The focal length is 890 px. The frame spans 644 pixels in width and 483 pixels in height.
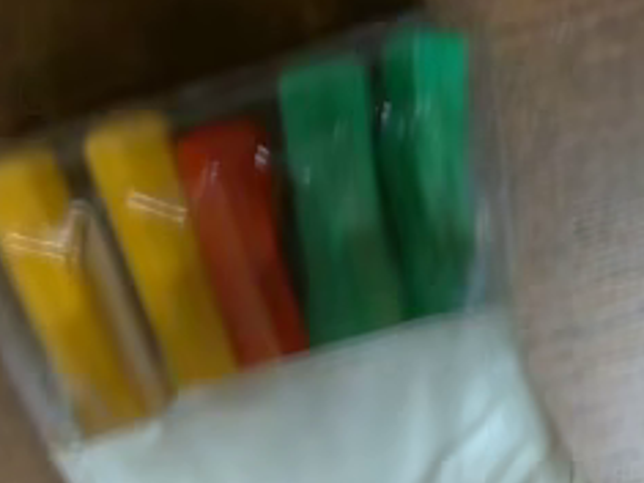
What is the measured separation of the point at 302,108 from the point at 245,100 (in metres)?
0.013

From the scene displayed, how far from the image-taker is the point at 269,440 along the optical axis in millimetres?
107

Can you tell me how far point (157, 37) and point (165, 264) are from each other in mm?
31

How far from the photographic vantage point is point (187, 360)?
12.0 cm

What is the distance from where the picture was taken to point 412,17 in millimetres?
125

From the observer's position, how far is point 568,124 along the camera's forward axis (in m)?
0.129

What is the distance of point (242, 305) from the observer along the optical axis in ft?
0.388

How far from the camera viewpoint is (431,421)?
10.4cm

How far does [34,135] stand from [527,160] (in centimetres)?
7.0

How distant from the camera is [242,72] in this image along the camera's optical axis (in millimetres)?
126

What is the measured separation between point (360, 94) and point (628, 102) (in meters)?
0.043

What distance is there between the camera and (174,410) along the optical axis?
0.108m

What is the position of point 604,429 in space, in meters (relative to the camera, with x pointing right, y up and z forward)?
(0.047, -0.031, 0.143)

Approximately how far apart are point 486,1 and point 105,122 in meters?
0.054

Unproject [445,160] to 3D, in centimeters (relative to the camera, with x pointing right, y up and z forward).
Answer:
(1.6, 1.0, 11.5)

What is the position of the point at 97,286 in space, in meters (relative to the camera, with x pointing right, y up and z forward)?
(-0.030, -0.006, 0.121)

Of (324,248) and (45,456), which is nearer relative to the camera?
(324,248)

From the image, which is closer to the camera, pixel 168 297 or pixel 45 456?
pixel 168 297

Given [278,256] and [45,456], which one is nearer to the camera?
[278,256]

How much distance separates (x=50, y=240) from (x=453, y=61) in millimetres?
57

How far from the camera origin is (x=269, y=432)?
106 millimetres
